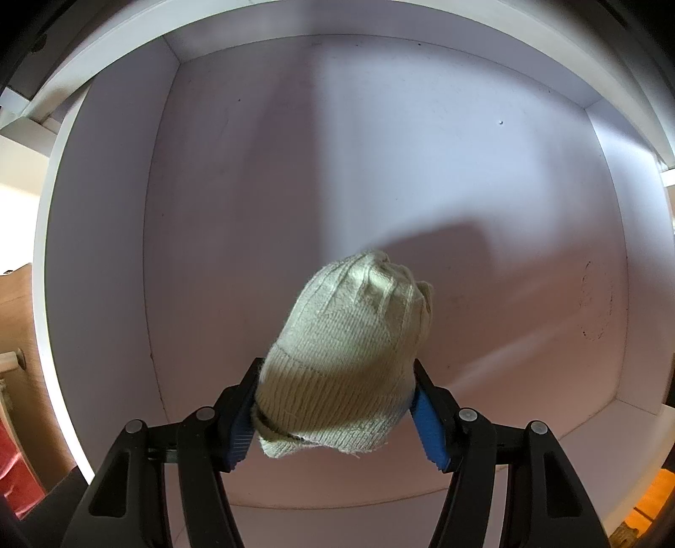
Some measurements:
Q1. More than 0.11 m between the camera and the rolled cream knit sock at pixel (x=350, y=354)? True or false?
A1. False.

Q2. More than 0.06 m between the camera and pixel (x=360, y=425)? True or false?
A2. True.

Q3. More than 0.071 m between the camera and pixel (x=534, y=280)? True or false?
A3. True.

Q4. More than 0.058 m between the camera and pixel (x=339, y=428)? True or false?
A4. True.

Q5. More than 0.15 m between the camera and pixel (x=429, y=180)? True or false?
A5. False.

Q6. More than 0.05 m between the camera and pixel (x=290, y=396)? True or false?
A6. True.

